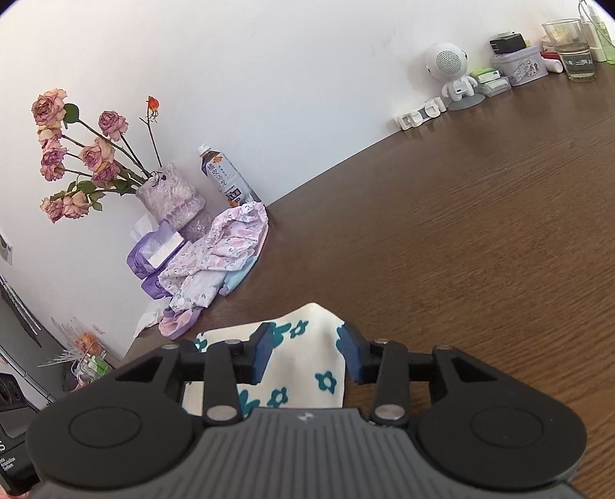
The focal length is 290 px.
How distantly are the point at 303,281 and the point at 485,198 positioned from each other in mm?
207

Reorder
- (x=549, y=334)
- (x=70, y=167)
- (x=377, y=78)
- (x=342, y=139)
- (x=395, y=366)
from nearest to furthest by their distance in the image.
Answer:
(x=395, y=366)
(x=549, y=334)
(x=377, y=78)
(x=342, y=139)
(x=70, y=167)

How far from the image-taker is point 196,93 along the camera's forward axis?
1.775ft

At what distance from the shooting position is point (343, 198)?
0.428 meters

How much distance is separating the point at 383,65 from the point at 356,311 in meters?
0.501

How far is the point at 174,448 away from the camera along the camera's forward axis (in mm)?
40

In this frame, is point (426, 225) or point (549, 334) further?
point (426, 225)

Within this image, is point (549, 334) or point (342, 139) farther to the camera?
point (342, 139)

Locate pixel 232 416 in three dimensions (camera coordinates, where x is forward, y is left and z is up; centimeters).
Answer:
(5.4, 1.6, -3.4)

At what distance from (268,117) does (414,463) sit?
635 millimetres

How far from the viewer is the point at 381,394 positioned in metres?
0.064

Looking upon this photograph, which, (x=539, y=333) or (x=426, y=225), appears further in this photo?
(x=426, y=225)

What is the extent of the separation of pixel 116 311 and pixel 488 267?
4.828 ft

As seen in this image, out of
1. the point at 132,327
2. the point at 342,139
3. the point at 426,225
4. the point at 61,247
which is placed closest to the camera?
the point at 426,225

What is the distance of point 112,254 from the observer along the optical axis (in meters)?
0.922

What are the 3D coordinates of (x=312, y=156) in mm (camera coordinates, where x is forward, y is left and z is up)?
(603, -12, 228)

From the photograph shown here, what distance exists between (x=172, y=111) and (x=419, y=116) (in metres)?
0.554

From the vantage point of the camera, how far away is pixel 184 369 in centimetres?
8.4

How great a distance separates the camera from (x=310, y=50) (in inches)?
18.30

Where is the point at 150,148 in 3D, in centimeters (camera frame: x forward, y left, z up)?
(63.1, 41.0, 29.2)

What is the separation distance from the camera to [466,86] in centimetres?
40.2

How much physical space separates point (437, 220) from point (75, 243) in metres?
1.314

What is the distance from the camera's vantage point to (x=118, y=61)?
0.490 metres
